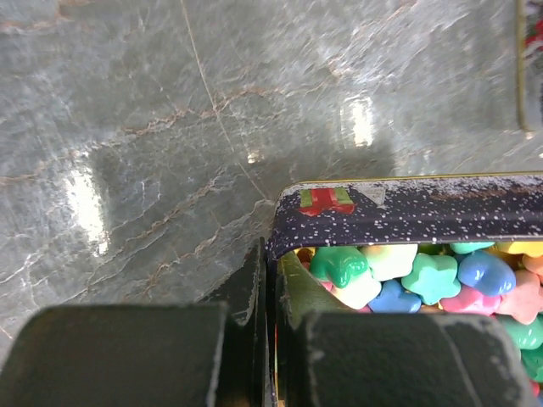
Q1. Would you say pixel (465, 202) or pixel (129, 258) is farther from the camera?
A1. Pixel (129, 258) is the more distant one.

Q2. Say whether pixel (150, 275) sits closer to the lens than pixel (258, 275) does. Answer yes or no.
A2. no

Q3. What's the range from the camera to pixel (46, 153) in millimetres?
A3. 128 mm, roughly.

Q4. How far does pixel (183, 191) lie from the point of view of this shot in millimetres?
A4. Pixel (183, 191) sits about 151 mm away.

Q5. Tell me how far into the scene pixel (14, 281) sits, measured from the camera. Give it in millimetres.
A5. Around 133 mm.

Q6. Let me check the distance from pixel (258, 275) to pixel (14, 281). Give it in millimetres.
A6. Roughly 106 mm in a straight line.

